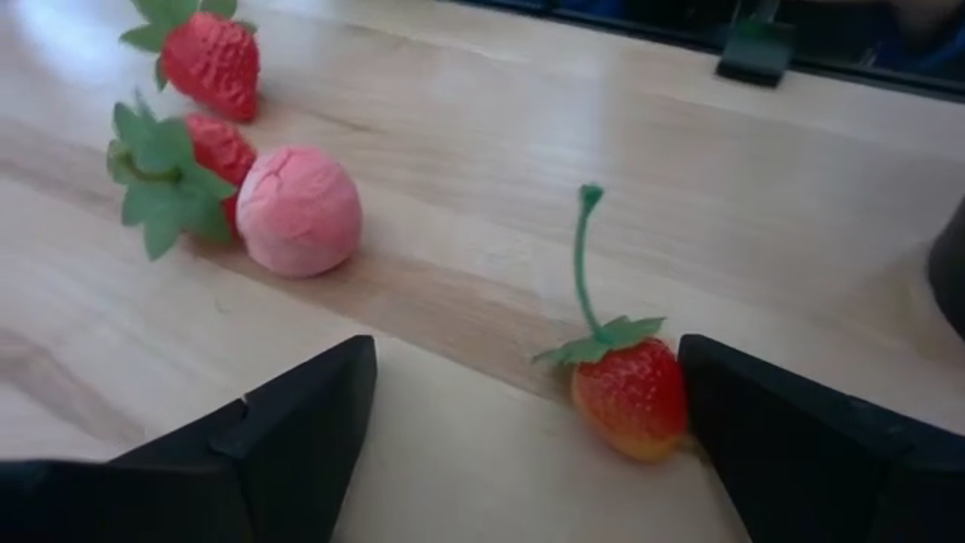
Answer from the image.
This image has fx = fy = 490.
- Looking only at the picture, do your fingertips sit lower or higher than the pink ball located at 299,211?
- Lower.
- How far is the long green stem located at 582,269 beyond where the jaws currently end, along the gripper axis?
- 33 millimeters.
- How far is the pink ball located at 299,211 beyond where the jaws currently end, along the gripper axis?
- 21 millimeters.
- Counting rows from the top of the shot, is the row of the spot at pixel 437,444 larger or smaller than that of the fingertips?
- Larger.
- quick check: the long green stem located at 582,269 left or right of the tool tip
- Right.
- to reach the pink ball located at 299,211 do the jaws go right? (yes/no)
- No.
